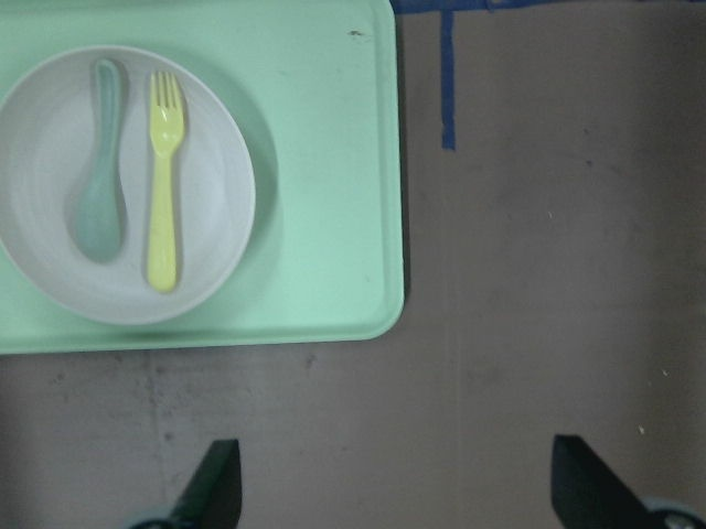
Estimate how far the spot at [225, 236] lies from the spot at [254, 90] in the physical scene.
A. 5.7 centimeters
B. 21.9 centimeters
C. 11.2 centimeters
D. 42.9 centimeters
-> C. 11.2 centimeters
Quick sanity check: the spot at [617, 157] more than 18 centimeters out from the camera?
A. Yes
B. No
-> A. Yes
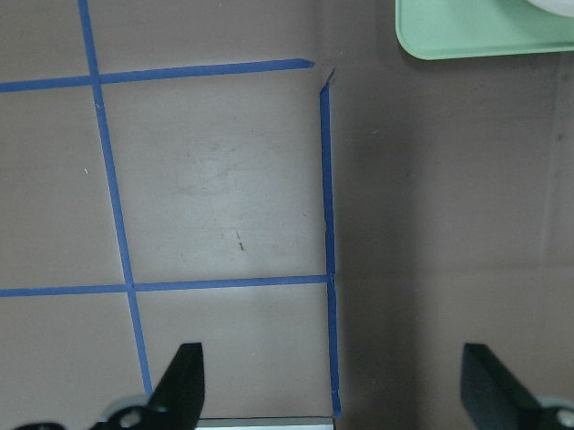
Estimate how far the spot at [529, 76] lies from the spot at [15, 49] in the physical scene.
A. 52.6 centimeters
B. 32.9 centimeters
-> A. 52.6 centimeters
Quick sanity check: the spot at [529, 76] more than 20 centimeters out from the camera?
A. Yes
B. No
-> A. Yes
